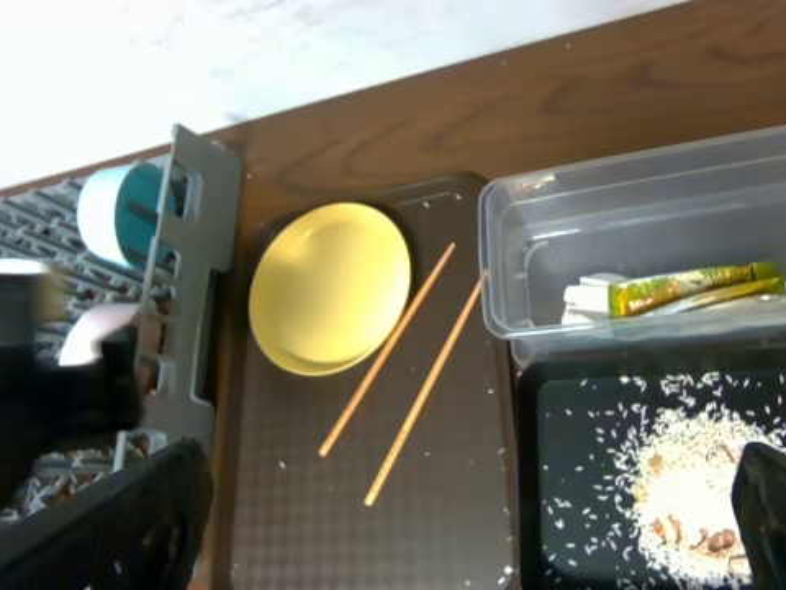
> How much farther forward along the tool axis is the green-and-yellow wrapper at (x=639, y=295) than the fingertips? Answer in m.
roughly 0.317 m
> Along the direction of approach, how far does the brown tray at (x=424, y=541) lie ahead of the tips? Answer in m.
roughly 0.248 m
> Along the line the hand is pointing, how far ahead of the fingertips does the chopstick at (x=428, y=284) lie? Answer in m.
roughly 0.414 m
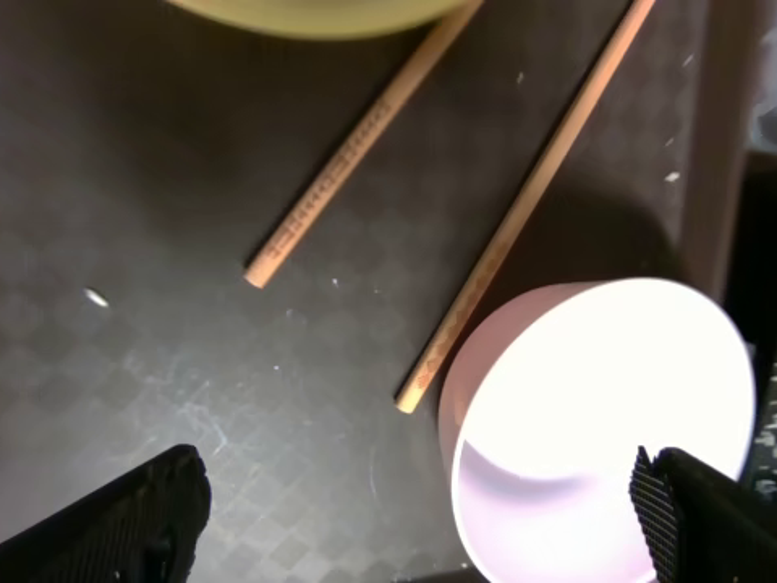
> How much farther forward along the tool axis is the wooden chopstick at (x=598, y=80) than the fingertips? Answer in m.
roughly 0.140 m
